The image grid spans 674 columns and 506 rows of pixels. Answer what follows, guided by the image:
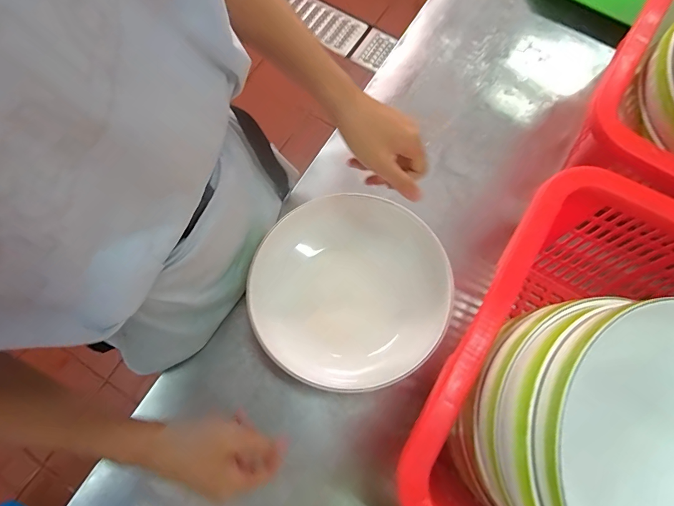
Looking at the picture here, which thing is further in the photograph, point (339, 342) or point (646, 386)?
point (339, 342)

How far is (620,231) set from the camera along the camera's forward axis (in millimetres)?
476

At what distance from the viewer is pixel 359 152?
1.365 feet

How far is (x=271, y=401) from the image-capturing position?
548mm

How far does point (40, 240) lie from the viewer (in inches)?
9.85

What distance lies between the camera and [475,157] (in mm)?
668

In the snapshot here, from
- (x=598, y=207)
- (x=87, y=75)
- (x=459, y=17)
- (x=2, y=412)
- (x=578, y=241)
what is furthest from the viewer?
(x=459, y=17)

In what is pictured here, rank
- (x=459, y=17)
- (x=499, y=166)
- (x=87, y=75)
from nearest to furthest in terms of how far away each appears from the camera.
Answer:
(x=87, y=75), (x=499, y=166), (x=459, y=17)

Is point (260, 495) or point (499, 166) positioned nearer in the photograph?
point (260, 495)

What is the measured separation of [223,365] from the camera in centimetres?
56.3

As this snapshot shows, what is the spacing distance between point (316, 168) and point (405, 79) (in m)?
0.225

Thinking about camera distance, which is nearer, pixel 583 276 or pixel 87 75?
pixel 87 75

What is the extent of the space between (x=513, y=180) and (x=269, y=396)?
51.1 centimetres

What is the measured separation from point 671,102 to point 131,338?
67.1 cm

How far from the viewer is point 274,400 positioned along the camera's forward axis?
549 mm

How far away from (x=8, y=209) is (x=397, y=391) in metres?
0.500

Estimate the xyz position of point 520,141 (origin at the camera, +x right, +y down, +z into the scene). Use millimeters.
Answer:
(308, -188, 680)

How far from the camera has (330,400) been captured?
56.2cm

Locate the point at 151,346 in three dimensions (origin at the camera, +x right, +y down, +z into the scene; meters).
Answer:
(-0.218, 0.109, 0.461)

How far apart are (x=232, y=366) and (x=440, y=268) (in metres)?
0.317

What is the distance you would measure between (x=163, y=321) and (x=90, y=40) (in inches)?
11.46

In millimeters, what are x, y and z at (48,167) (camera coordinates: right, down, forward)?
(-170, -51, 230)

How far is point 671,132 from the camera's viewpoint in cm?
48.2
